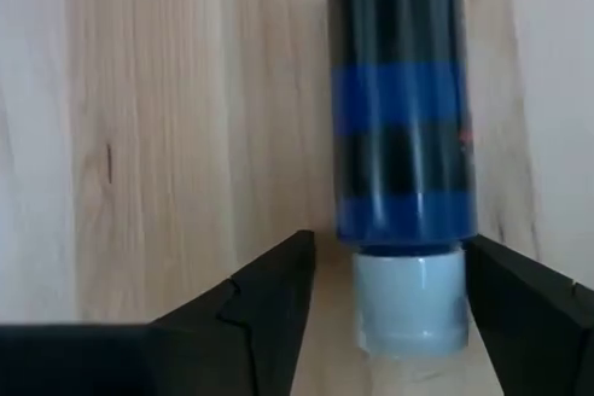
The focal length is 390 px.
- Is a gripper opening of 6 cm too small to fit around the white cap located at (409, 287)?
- Nope.
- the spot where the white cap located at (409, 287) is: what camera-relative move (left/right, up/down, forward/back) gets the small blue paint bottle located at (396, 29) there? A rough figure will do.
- 0 cm to the right, 5 cm down and 0 cm forward.
